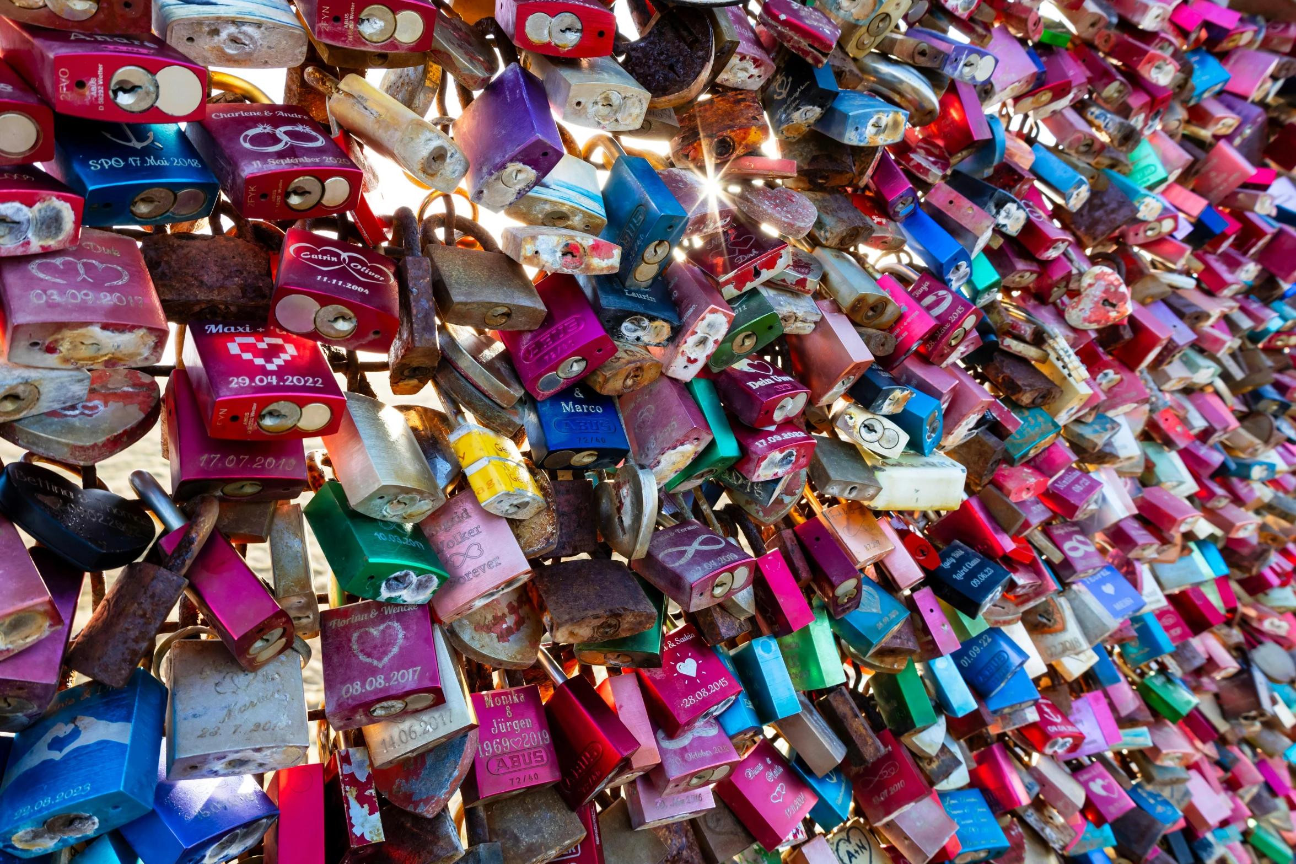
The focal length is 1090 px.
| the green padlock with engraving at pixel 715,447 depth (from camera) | 0.419 m |
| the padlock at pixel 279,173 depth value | 0.305 m |
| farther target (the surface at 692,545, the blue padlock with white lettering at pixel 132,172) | The surface at 692,545 |
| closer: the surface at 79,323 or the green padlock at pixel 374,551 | The surface at 79,323 |
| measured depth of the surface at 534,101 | 0.354 m |
